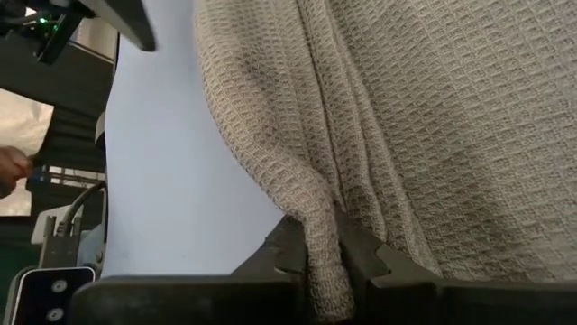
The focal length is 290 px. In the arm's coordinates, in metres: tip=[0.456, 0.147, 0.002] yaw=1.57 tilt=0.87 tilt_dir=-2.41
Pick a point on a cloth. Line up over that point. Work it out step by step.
Cloth: pixel (427, 139)
Where the gripper would land: (317, 213)
Gap right in the image ≈ 0.036 m
Gap up in the image ≈ 0.029 m
Image right, in the arm's axes = (cos(yaw), sin(yaw)) = (cos(1.57), sin(1.57)) = (0.001, 1.000)
Image up, in the arm's axes = (-sin(yaw), cos(yaw)) = (-1.000, 0.001)
Move = gap right · image right + gap up · image up = 0.036 · (0.001, 1.000) + 0.029 · (-1.000, 0.001) = (-0.029, 0.036) m
Goal = tip + move = (0.456, 0.147) + (-0.029, 0.036) = (0.427, 0.183) m
Distance to move = √((-0.029)² + 0.036²) = 0.046 m
Lined up before moving (within 0.02 m)? 0.046 ≥ 0.02, so no
